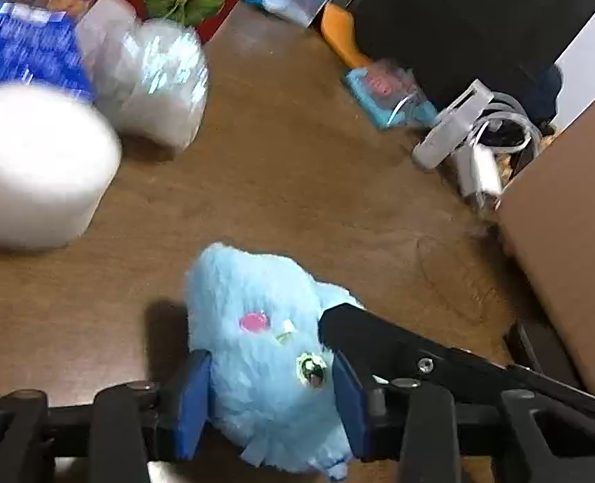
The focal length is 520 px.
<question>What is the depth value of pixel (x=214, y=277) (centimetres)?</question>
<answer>16.4 centimetres, roughly.</answer>
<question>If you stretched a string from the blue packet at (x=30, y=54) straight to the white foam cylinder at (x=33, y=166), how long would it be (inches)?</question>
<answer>Just about 2.8 inches.</answer>
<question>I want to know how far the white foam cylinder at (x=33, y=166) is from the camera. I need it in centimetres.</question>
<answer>Estimated at 14.9 centimetres.</answer>
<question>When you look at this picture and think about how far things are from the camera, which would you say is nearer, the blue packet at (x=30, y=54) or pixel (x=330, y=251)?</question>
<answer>Pretty sure it's the blue packet at (x=30, y=54).</answer>
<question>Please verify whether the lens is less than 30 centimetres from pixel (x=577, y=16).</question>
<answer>nope</answer>
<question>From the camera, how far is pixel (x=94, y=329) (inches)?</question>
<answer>6.4 inches.</answer>
